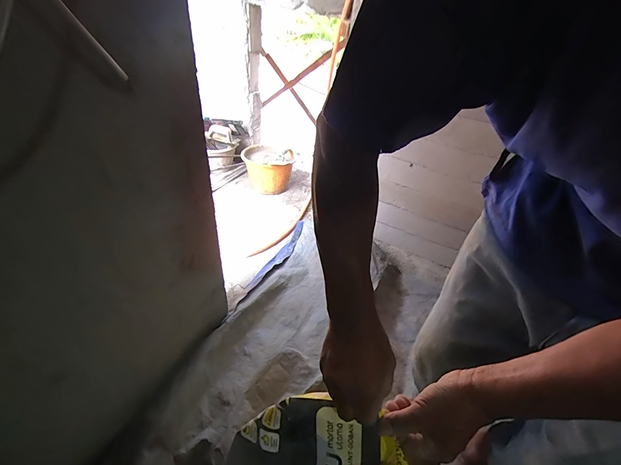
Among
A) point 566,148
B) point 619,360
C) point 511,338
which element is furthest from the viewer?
point 511,338

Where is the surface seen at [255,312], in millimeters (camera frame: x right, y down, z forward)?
(-183, 266, 1033)

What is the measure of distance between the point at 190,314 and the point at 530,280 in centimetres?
75.5

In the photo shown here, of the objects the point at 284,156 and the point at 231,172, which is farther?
the point at 231,172

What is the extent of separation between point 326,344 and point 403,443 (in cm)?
14.8

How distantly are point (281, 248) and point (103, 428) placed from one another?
31.72 inches

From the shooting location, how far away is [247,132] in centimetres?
182.2

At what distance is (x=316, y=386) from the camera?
2.883ft

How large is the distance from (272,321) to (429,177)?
30.10 inches

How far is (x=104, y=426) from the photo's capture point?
0.663m

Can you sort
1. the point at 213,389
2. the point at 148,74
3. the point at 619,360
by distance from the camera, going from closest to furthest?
the point at 619,360
the point at 148,74
the point at 213,389

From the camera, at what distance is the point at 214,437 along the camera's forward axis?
73.9 cm

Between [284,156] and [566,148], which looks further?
[284,156]

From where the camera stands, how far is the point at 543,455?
38.8cm

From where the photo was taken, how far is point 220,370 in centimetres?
86.8

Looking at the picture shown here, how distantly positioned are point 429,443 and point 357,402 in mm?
95

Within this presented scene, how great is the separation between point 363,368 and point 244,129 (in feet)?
5.524

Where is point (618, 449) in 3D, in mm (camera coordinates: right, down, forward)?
(329, 232, 331)

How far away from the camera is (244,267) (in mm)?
1250

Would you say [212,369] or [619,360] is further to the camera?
[212,369]

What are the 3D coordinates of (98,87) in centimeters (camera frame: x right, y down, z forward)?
(-31.3, -21.4, 45.6)

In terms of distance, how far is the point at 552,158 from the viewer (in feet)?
0.840

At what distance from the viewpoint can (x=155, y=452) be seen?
2.254ft
